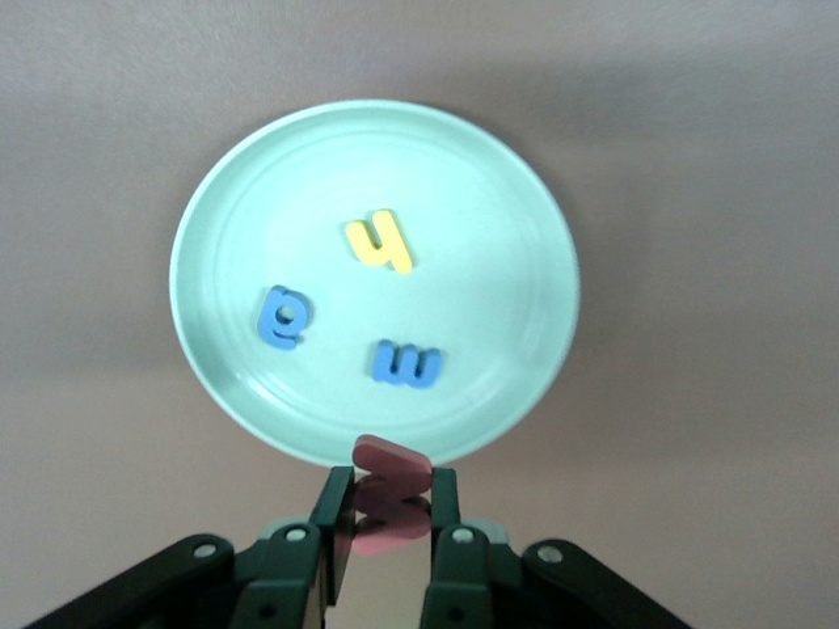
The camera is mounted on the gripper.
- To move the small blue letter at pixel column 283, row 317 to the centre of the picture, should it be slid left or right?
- Right.
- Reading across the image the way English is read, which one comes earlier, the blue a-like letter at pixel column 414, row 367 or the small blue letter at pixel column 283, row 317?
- The small blue letter.
